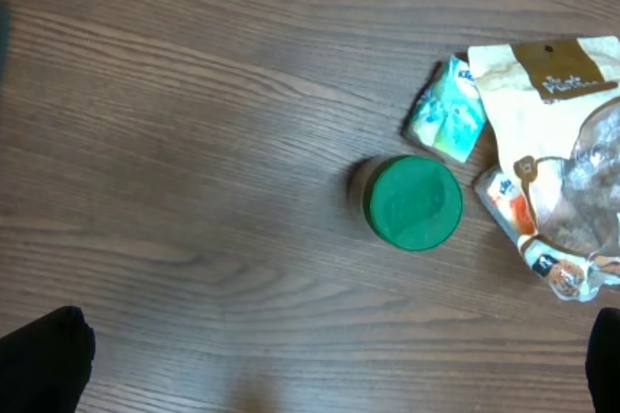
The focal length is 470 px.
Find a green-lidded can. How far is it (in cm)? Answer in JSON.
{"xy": [406, 194], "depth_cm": 31.5}
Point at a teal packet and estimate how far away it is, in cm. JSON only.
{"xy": [448, 119], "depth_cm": 37.3}
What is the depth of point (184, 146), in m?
0.381
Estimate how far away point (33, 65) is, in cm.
36.8
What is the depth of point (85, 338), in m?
0.097
